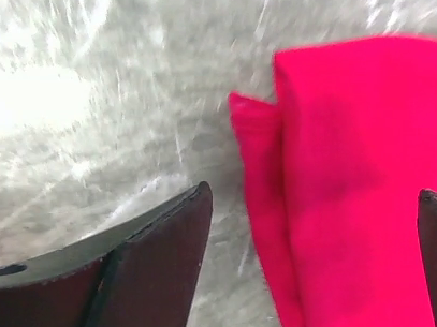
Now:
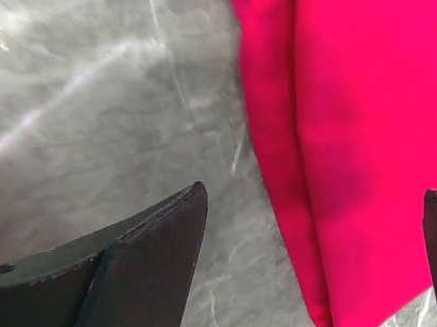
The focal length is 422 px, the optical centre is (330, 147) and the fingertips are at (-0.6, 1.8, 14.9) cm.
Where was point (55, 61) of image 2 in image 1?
[105, 196]
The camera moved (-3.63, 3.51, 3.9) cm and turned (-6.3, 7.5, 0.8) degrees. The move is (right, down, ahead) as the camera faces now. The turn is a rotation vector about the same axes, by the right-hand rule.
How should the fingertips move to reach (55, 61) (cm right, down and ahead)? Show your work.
Same point in image 1: (105, 196)
Lens distortion: small
Corrected for the turn = (105, 196) rotated by (6.3, -7.5, -0.8) degrees = (31, 155)
Disparity in y = 155 − 61 = 94 px
Pixels from centre = 155 − 147 = 8 px
Depth = (focal length × move down − pixels from centre × move ahead) / disparity = (422 × 3.51 − 8 × 3.9) / 94 = (1481.22 − 31.2) / 94 = 1450.02 / 94 = 15.4 cm
Right of the camera ≈ -10.2 cm
Down from the camera ≈ -3.2 cm
Offset = (right, down, depth) − fingertips = (-10.2, -3.2, 15.4) − (-0.6, 1.8, 14.9) = (-9.6, -5.0, 0.5) cm
Between the fingers? no
